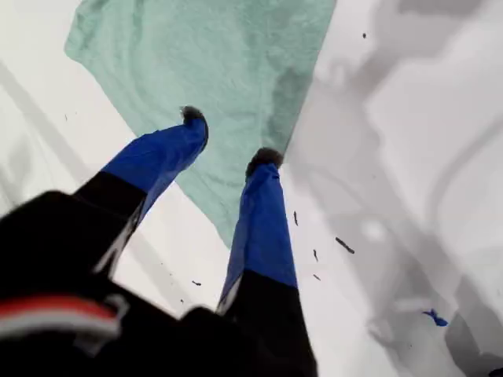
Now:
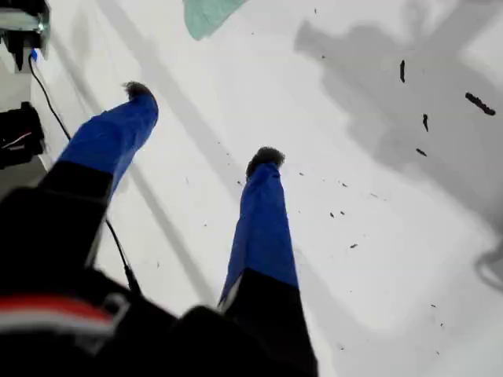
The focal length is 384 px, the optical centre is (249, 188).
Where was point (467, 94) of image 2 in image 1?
[336, 238]
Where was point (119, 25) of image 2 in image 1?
[66, 160]
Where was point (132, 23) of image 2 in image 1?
[79, 160]
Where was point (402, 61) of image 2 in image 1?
[294, 212]
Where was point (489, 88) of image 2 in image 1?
[347, 236]
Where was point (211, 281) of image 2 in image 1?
out of view
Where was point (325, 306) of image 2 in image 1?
out of view
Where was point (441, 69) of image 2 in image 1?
[319, 222]
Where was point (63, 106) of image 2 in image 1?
out of view
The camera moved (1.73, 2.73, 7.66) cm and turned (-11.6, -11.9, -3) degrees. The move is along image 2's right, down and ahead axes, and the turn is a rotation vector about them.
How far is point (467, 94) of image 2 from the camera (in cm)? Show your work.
Match in image 1: (336, 238)
Lens distortion: small
Without the rotation = (336, 238) rotated by (11.6, 11.9, 3) degrees = (424, 167)
Parallax in y = 167 − 94 = 73 px
Pixels from centre = 167 − 188 = -21 px
Depth = (focal length × move down − pixels from centre × move ahead) ÷ parallax = (384 × 2.73 − (-21) × 7.66) ÷ 73 = (1048.32 − (-160.86)) ÷ 73 = 1209.18 ÷ 73 = 16.6 cm
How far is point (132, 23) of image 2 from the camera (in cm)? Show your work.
Match in image 1: (79, 160)
Lens distortion: small
Without the rotation = (79, 160) rotated by (11.6, 11.9, 3) degrees = (167, 77)
Parallax in y = 77 − 23 = 54 px
Pixels from centre = 77 − 188 = -111 px
Depth = (focal length × move down − pixels from centre × move ahead) ÷ parallax = (384 × 2.73 − (-111) × 7.66) ÷ 54 = (1048.32 − (-850.26)) ÷ 54 = 1898.58 ÷ 54 = 35.2 cm
